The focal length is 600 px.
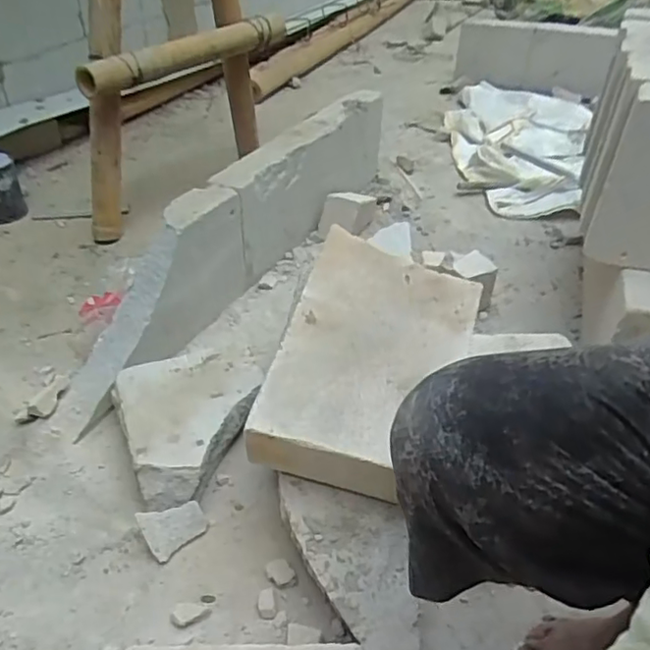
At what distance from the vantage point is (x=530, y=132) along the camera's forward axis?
1.803 m

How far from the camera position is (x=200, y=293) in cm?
100.8

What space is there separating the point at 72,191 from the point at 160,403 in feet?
3.228

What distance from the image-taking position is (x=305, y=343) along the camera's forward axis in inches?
26.11

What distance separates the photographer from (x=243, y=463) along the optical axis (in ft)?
2.602

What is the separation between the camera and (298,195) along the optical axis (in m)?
1.215

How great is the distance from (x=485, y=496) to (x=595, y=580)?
0.347ft

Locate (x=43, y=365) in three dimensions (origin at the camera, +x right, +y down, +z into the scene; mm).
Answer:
(-460, 67, 939)

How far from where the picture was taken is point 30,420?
0.817 meters

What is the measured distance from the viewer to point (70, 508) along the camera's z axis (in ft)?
2.358

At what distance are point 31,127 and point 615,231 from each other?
141.9cm

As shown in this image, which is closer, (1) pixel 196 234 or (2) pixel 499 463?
(2) pixel 499 463

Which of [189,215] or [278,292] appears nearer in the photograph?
[189,215]

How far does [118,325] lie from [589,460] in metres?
0.714

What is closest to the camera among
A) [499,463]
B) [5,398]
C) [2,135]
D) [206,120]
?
[499,463]

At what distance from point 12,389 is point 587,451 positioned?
2.763ft

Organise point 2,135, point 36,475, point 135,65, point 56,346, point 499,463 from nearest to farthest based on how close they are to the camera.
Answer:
point 499,463 → point 36,475 → point 56,346 → point 135,65 → point 2,135

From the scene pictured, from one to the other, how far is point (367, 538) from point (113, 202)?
0.959 m

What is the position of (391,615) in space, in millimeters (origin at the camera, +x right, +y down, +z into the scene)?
(63, 276, 544)

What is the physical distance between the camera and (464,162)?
1.668 metres

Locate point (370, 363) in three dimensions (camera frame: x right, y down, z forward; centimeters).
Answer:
(4.7, 4.3, 64.2)

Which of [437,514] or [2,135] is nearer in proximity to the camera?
[437,514]

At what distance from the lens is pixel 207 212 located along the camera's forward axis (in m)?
0.941
